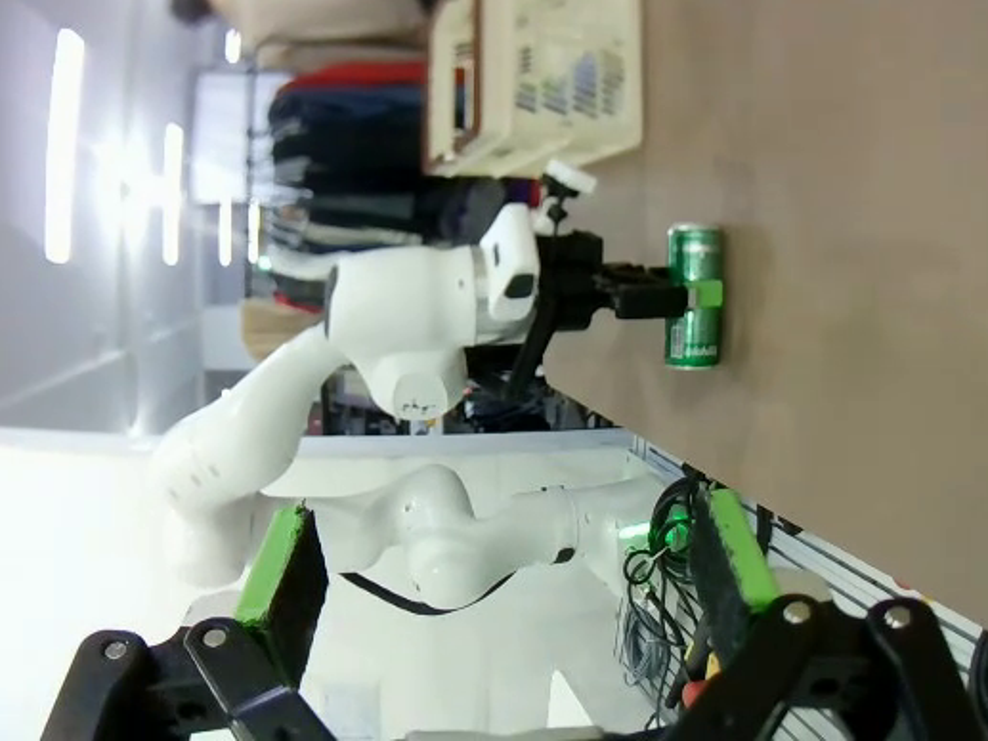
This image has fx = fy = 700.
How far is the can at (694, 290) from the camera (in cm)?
63.7
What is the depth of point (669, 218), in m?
0.725
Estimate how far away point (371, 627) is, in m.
1.586
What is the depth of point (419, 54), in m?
2.059
